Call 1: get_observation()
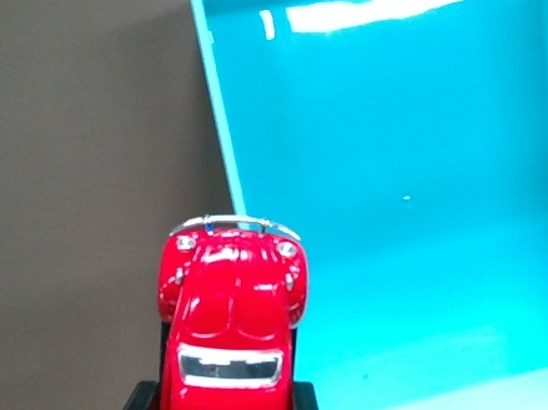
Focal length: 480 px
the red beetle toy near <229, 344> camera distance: 5 inches
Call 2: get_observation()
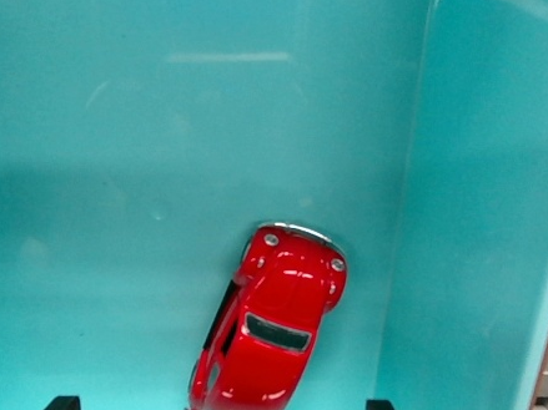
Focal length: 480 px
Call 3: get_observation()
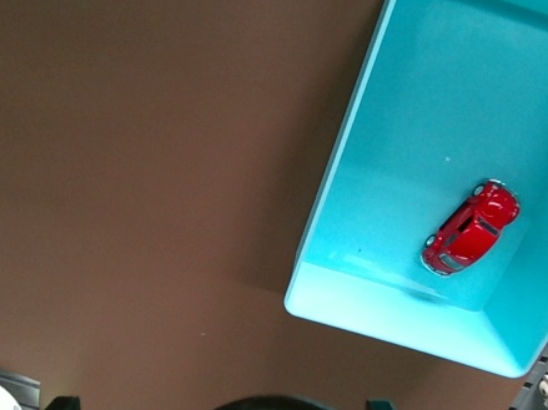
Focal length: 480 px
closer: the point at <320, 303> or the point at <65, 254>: the point at <320, 303>
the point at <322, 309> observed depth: 17 inches
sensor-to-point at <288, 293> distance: 16 inches
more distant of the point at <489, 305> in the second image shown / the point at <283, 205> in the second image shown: the point at <283, 205> in the second image shown
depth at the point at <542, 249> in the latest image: 18 inches
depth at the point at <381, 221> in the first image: 12 inches
